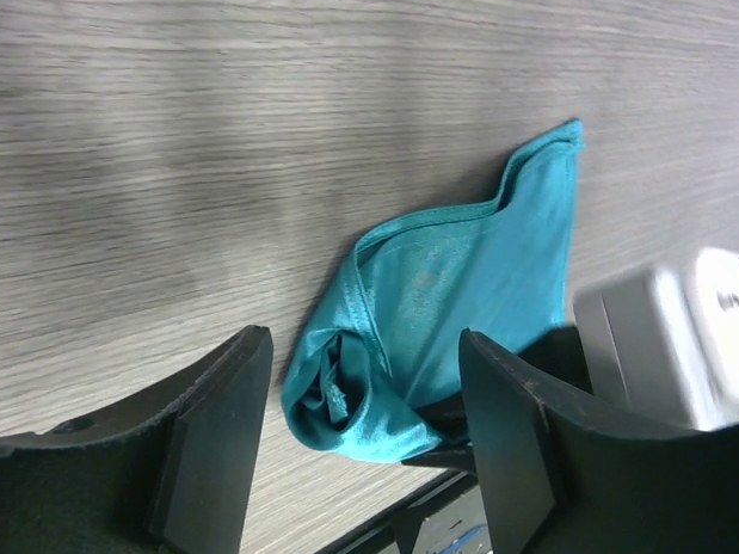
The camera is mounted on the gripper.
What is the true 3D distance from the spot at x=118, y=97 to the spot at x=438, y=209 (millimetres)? 136 mm
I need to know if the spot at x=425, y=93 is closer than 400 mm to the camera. yes
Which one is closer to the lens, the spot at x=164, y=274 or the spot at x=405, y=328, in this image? the spot at x=164, y=274
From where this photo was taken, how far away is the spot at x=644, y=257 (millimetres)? 399 mm
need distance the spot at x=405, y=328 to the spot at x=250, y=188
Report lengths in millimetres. 108 mm
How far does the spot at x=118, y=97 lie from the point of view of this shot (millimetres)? 127 mm
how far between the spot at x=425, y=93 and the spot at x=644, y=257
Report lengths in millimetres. 306 mm
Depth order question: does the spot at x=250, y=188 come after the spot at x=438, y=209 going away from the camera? no
